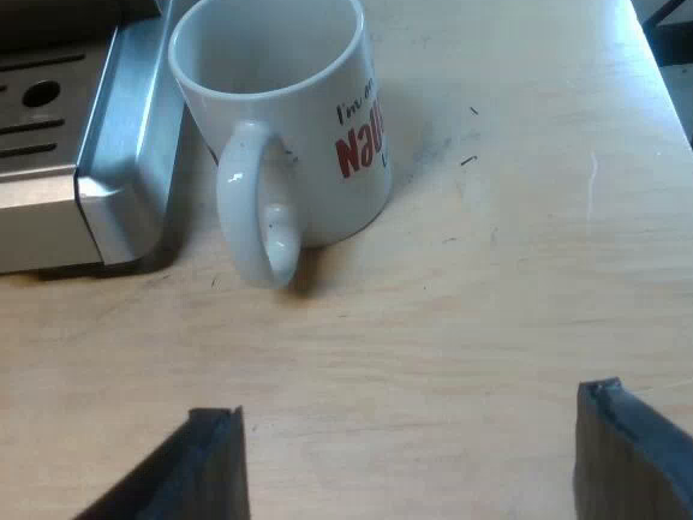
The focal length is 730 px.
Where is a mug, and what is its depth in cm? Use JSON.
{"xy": [270, 60], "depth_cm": 35.3}
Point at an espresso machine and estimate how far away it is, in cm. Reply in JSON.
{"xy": [91, 105], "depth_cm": 35.0}
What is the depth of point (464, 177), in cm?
37.3
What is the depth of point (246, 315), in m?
0.339
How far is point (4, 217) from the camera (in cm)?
32.5
